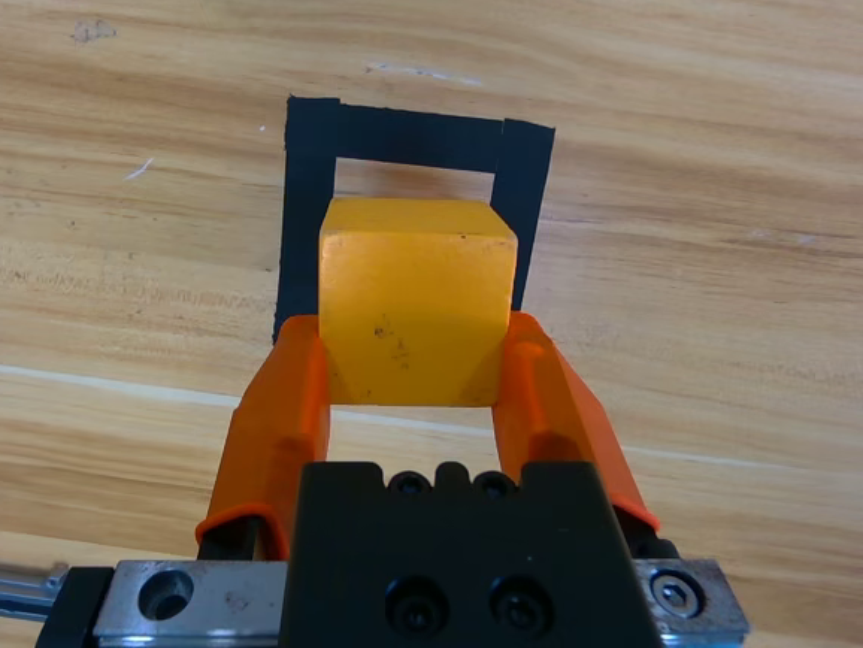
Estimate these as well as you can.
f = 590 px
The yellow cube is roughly 4 cm across.
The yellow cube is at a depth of 12 cm.
